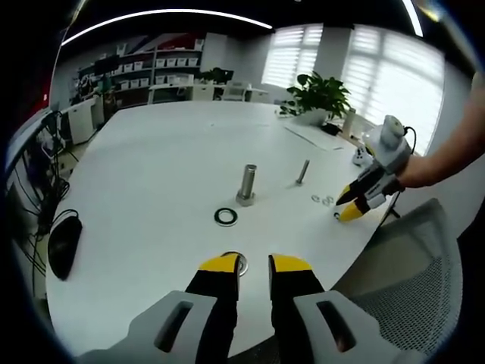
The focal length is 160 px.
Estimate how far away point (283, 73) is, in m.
3.623
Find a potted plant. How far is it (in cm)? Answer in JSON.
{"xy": [319, 101], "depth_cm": 84.2}
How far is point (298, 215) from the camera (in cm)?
27.1
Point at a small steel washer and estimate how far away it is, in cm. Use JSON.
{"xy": [226, 224], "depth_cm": 23.0}
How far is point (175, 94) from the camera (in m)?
4.178
